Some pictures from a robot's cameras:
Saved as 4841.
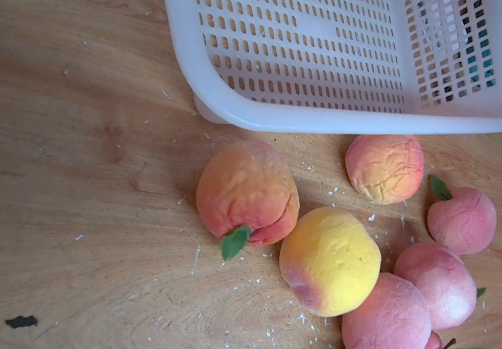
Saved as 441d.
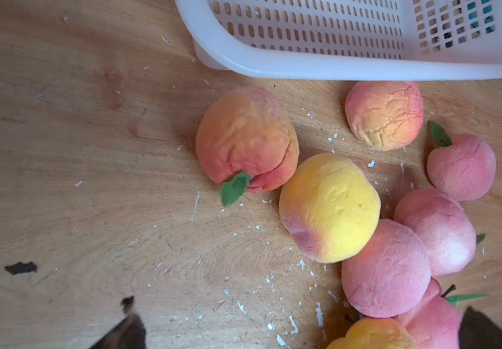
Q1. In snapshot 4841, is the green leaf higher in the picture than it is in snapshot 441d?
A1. no

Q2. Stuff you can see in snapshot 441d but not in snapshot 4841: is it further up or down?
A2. down

